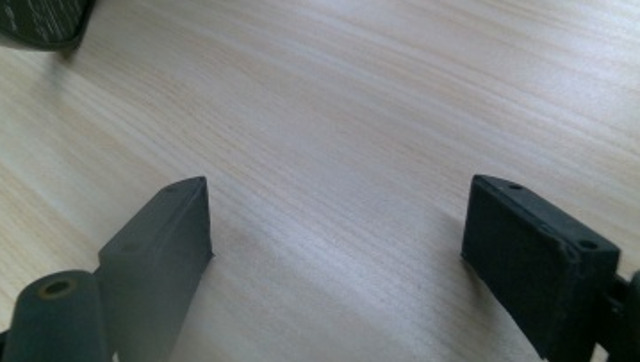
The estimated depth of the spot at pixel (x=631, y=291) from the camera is 6.3 cm.
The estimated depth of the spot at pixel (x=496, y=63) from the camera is 14.4 cm.
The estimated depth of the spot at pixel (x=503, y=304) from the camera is 8.1 cm.
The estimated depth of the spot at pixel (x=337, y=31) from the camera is 15.2 cm.
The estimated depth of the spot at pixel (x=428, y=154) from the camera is 12.4 cm.
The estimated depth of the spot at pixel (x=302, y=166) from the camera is 12.1 cm.
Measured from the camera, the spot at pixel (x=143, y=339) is 6.2 cm away.
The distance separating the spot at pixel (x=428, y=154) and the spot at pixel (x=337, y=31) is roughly 6.4 cm.
